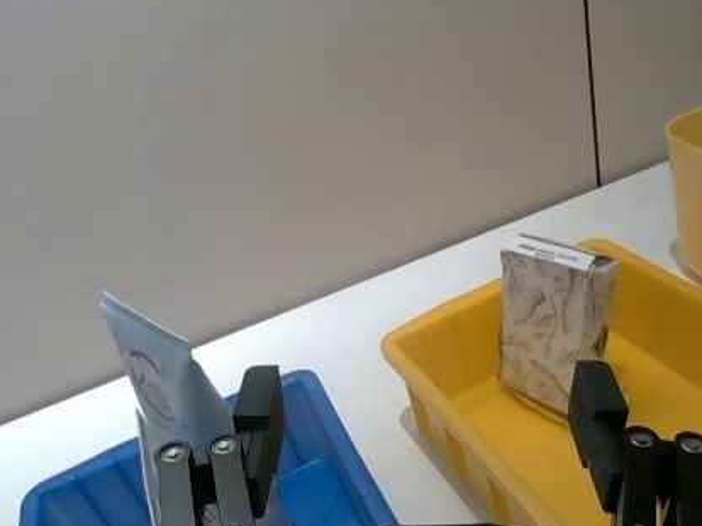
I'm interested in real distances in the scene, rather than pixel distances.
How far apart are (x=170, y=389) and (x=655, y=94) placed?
0.629 m

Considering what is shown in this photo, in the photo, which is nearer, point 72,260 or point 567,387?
point 567,387

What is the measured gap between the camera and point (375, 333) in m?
0.561

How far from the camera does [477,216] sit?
669 mm

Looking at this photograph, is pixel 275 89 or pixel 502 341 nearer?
pixel 502 341

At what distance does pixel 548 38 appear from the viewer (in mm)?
626

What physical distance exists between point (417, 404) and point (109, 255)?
10.47 inches

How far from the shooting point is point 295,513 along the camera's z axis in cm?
40.3

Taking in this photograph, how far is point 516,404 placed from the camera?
1.436 ft

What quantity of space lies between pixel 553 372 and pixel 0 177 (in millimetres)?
391

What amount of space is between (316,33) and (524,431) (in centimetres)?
33.8

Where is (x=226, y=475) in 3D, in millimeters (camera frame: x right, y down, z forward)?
(-28, 48, 149)

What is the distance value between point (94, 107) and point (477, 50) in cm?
32.2

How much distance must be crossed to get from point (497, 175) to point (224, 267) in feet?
0.926

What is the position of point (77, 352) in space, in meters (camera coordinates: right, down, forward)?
(-0.216, 0.071, 0.542)

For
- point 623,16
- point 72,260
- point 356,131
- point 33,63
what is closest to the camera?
point 33,63

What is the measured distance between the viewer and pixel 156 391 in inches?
11.56

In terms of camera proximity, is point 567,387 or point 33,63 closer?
point 567,387

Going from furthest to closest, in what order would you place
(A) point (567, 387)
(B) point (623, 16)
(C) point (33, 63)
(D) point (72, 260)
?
(B) point (623, 16) → (D) point (72, 260) → (C) point (33, 63) → (A) point (567, 387)

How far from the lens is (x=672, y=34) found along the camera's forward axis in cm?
68.1

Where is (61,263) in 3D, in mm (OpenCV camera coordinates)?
(-214, 1, 513)

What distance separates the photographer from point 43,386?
54.1 centimetres

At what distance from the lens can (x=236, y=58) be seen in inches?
20.21
